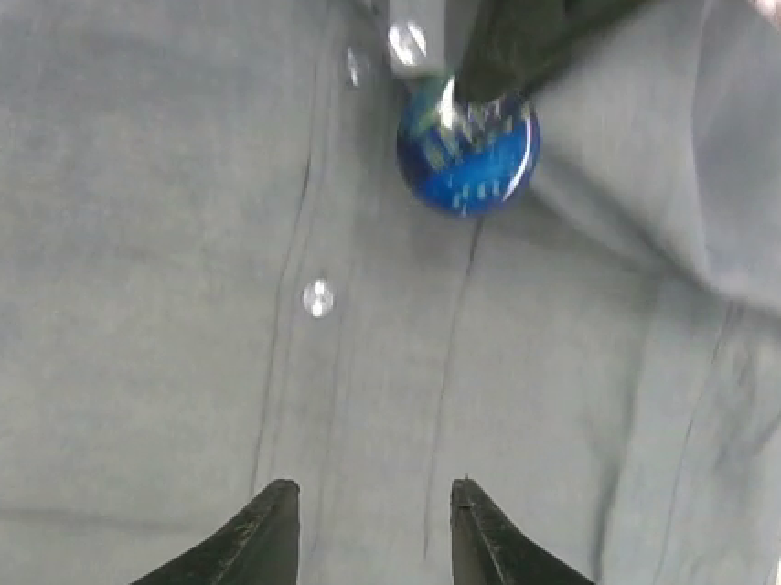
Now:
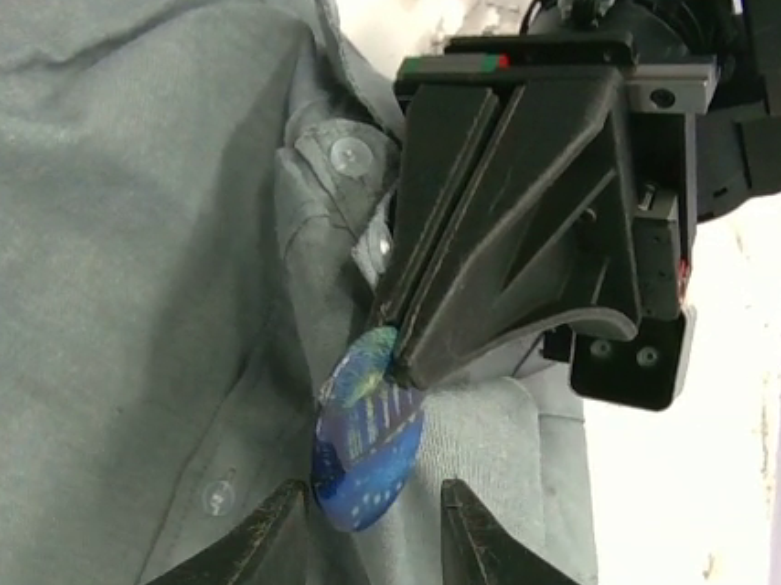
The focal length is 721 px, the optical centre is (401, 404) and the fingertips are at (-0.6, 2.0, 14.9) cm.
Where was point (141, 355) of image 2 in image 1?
[205, 194]
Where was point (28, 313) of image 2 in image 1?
[97, 194]
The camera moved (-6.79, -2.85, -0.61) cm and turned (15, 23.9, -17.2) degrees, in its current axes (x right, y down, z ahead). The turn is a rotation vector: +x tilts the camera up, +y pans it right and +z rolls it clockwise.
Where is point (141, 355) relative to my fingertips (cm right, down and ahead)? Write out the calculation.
Same point in image 1: (205, 194)
Lens distortion: small
Corrected for the turn = (205, 194) rotated by (-15, -23.9, 17.2) degrees = (-95, 261)
Parallax in x = -95 - 141 = -236 px
Pixels from centre = -95 - 401 = -496 px
Depth = (focal length × move right - pixels from centre × move ahead) / parallax = (721 × (-6.79) - (-496) × (-0.61)) / (-236) = (-4895.59 - 302.56) / (-236) = -5198.15 / (-236) = 22.0 cm
Right of the camera = (x - centre x) × depth / focal length = (141 - 401) × 22.0 / 721 = -7.9 cm
Down from the camera = (y - centre y) × depth / focal length = (355 - 404) × 22.0 / 721 = -1.5 cm
From the fingertips = (right, down, depth) - fingertips = (-7.9, -1.5, 22.0) - (-0.6, 2.0, 14.9) = (-7.3, -3.5, 7.1) cm
Between the fingers? no
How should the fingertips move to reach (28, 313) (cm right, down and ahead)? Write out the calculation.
Same point in image 1: (97, 194)
Lens distortion: small
Corrected for the turn = (97, 194) rotated by (-15, -23.9, 17.2) degrees = (-242, 207)
Parallax in x = -242 - 28 = -270 px
Pixels from centre = -242 - 401 = -643 px
Depth = (focal length × move right - pixels from centre × move ahead) / parallax = (721 × (-6.79) - (-643) × (-0.61)) / (-270) = (-4895.59 - 392.23) / (-270) = -5287.82 / (-270) = 19.6 cm
Right of the camera ≈ -10.3 cm
Down from the camera ≈ -2.5 cm
From the fingertips = (right, down, depth) - fingertips = (-10.3, -2.5, 19.6) - (-0.6, 2.0, 14.9) = (-9.7, -4.5, 4.7) cm
Between the fingers? no
